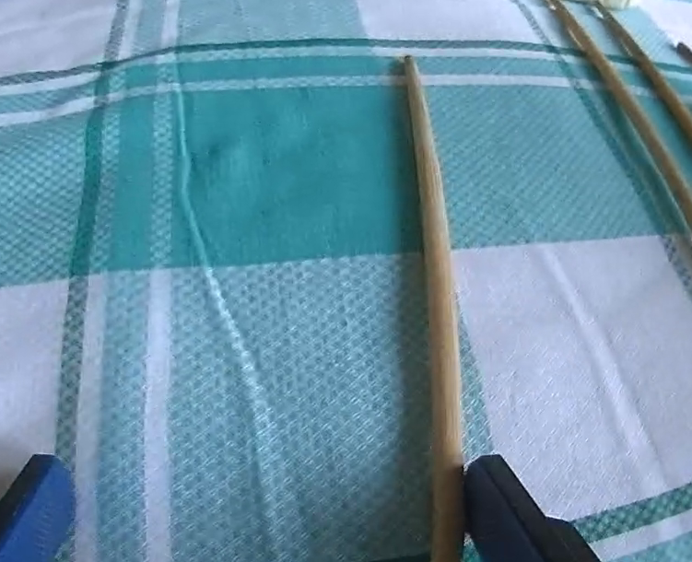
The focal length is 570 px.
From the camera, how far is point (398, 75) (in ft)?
0.631

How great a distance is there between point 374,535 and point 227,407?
43mm

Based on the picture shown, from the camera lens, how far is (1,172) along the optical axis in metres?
0.152

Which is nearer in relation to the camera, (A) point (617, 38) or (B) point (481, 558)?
(B) point (481, 558)

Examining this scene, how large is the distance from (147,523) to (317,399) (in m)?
0.046

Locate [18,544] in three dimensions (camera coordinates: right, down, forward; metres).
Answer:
(-0.054, 0.044, 0.077)

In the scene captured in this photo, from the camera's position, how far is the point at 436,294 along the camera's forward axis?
5.61 inches

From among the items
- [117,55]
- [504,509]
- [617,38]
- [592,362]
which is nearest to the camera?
[504,509]

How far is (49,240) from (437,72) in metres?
0.143

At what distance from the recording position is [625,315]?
14.8 cm

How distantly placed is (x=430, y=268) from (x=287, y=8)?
13.1 cm

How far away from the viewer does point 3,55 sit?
7.31 inches

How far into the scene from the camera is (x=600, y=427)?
0.424 ft

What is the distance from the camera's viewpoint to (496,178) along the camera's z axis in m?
0.170

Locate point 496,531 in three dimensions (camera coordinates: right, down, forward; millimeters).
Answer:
(29, 45, 96)

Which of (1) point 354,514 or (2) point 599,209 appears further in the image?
(2) point 599,209

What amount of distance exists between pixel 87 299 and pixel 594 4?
269mm

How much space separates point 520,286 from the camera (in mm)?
149

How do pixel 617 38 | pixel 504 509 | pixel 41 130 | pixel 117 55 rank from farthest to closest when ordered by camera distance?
pixel 617 38 → pixel 117 55 → pixel 41 130 → pixel 504 509

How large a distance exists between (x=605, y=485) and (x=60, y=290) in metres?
0.145

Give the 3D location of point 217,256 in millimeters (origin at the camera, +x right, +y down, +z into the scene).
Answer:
(-33, -6, 143)

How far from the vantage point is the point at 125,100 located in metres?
0.173

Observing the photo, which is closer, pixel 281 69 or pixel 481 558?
pixel 481 558
